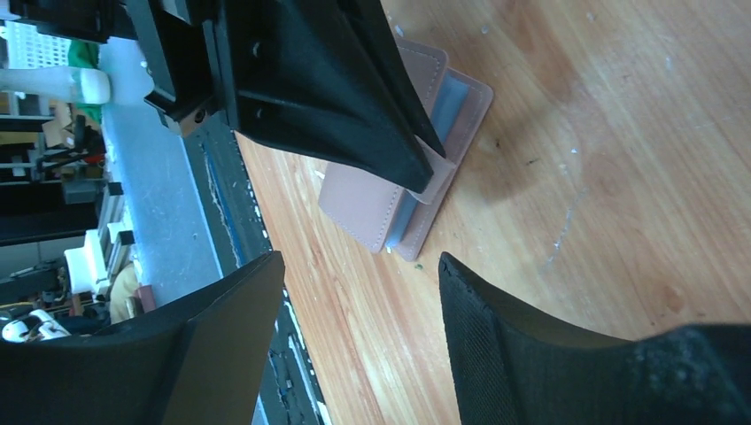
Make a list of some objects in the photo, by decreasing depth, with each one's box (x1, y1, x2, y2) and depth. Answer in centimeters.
cardboard box: [43, 100, 101, 148]; 383.9 cm
white plastic bottle: [0, 66, 111, 104]; 73.2 cm

